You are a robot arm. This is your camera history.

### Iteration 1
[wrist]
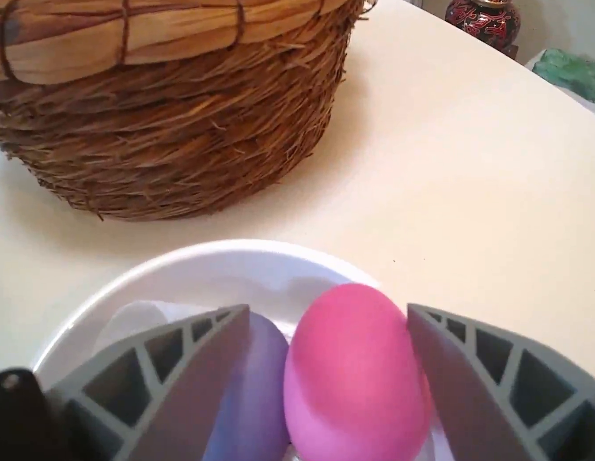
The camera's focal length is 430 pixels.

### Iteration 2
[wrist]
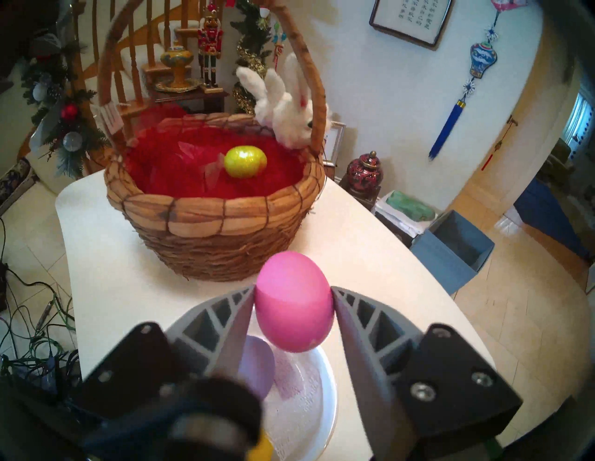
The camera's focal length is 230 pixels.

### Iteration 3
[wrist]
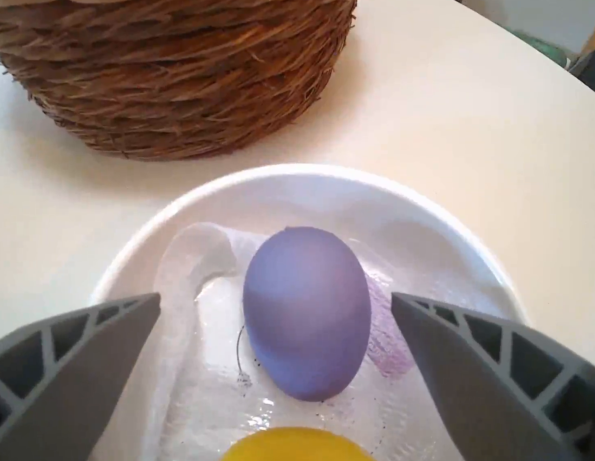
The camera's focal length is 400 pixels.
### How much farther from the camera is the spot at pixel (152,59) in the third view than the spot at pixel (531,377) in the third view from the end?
6.0 cm

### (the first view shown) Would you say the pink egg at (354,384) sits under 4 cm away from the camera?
no

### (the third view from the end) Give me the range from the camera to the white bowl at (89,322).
14.6 cm

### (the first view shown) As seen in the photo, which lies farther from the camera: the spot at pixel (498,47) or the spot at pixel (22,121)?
the spot at pixel (498,47)

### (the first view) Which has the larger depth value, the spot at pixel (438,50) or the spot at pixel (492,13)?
the spot at pixel (492,13)

